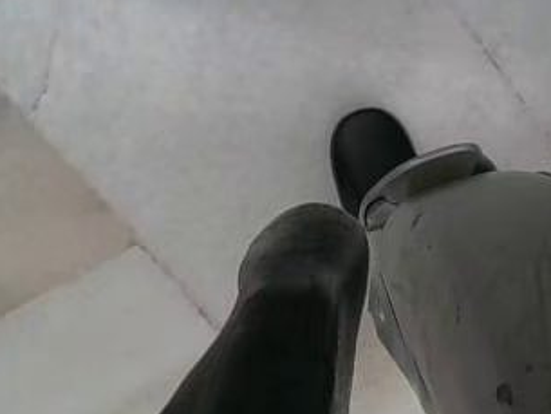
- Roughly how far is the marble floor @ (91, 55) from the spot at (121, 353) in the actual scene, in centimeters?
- approximately 23.9 centimeters
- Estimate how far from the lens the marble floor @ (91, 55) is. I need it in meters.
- approximately 0.594 meters
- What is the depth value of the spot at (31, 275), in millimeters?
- approximately 628 millimeters
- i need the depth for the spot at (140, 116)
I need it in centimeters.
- approximately 59.8 centimeters
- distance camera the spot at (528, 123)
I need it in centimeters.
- approximately 58.3 centimeters
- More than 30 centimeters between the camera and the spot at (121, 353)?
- yes
